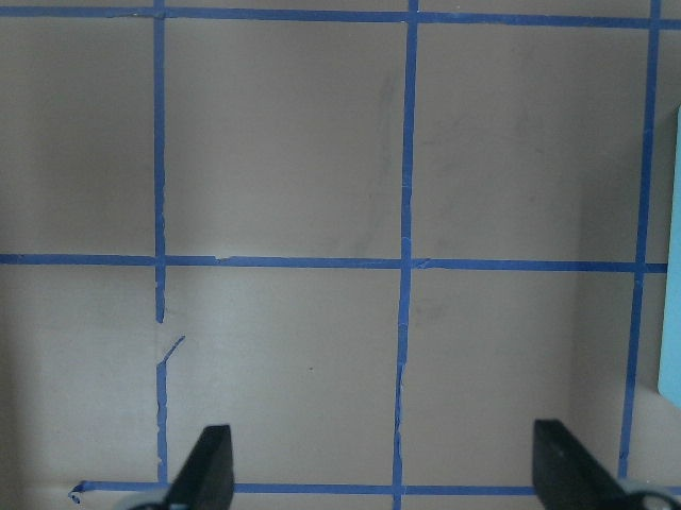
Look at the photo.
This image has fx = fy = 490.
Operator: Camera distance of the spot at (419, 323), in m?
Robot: roughly 0.503 m
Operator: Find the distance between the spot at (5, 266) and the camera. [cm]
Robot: roughly 49.3 cm
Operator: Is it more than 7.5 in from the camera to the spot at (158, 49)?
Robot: yes
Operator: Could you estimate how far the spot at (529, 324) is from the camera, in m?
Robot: roughly 0.505 m
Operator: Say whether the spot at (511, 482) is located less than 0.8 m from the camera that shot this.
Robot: yes
